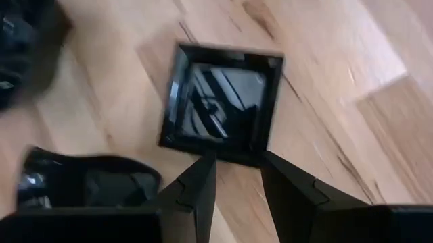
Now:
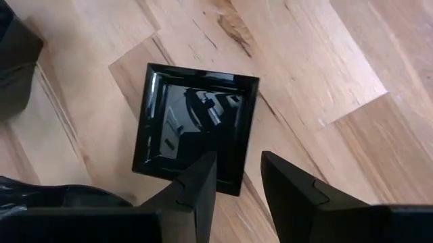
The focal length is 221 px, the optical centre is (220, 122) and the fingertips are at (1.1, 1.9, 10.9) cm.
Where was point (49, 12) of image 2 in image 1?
out of view
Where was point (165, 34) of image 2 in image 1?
[191, 18]
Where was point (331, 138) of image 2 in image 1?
[352, 117]
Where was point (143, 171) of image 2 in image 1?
[169, 146]
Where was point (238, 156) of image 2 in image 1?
[261, 135]
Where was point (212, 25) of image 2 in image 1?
[237, 9]
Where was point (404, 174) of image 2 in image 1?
[424, 151]
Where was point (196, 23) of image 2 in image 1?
[221, 8]
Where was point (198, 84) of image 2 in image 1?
[224, 64]
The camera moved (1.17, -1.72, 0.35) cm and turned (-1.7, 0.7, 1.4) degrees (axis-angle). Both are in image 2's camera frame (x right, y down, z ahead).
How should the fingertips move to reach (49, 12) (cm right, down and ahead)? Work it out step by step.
Match in image 1: out of view, so can't triangulate
Depth ≈ 15.2 cm
Right of the camera ≈ -12.0 cm
Down from the camera ≈ -7.7 cm
Offset = (right, down, depth) − fingertips = (-12.0, -7.7, 15.2) − (1.1, 1.9, 10.9) = (-13.1, -9.6, 4.3) cm
Is that point where the fingertips would close? no
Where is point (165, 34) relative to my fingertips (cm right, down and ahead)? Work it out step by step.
Match in image 1: (191, 18)
Lens distortion: small
Corrected for the turn = (191, 18) rotated by (1.7, -0.7, -1.4) degrees = (185, 10)
Disparity in y = 10 − 34 = -24 px
Pixels from centre = 10 − 122 = -112 px
Depth = (focal length × move down − pixels from centre × move ahead) ÷ disparity = (221 × (-1.72) − (-112) × 0.35) ÷ (-24) = (-380.12 − (-39.2)) ÷ (-24) = -340.92 ÷ (-24) = 14.2 cm
Right of the camera = (x − centre x) × depth ÷ focal length = (165 − 220) × 14.2 ÷ 221 = -3.5 cm
Down from the camera = (y − centre y) × depth ÷ focal length = (34 − 122) × 14.2 ÷ 221 = -5.7 cm
Offset = (right, down, depth) − fingertips = (-3.5, -5.7, 14.2) − (1.1, 1.9, 10.9) = (-4.6, -7.6, 3.3) cm
Is that point where the fingertips would close? no
